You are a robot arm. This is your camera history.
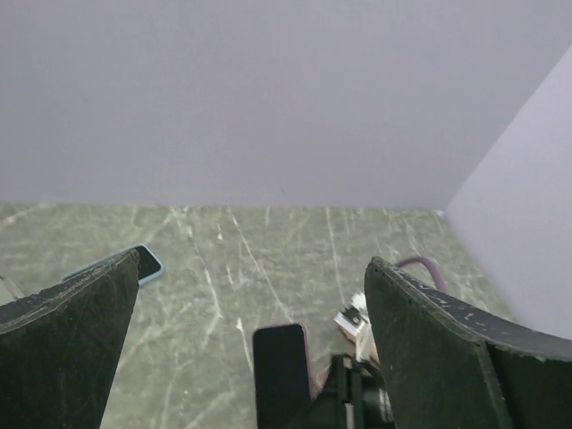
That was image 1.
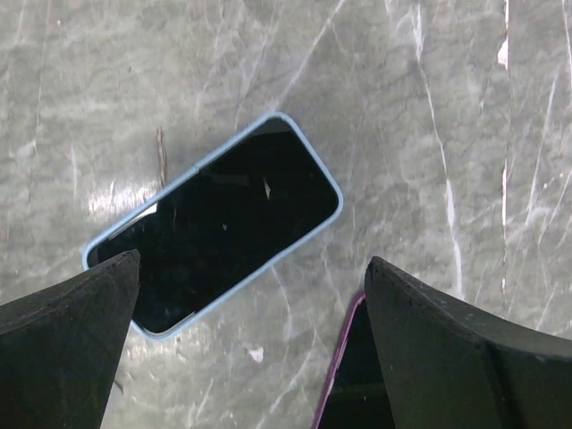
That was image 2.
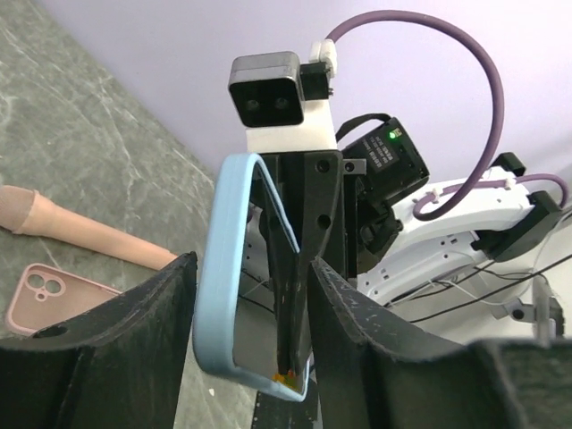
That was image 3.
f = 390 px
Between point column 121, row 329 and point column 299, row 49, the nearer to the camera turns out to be point column 121, row 329.
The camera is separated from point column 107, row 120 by 631mm.
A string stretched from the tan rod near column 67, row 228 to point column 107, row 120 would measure 283mm.
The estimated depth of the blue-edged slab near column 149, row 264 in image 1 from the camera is 650mm.
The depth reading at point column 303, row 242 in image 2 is 241mm.
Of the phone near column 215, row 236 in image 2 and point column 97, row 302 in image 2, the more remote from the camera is the phone near column 215, row 236 in image 2.
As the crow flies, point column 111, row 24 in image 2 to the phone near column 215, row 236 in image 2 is 134mm.
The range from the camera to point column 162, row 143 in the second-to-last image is 227mm.
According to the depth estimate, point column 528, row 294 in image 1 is 852mm from the camera.
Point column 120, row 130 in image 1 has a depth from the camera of 650mm.
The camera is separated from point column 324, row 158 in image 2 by 244mm.
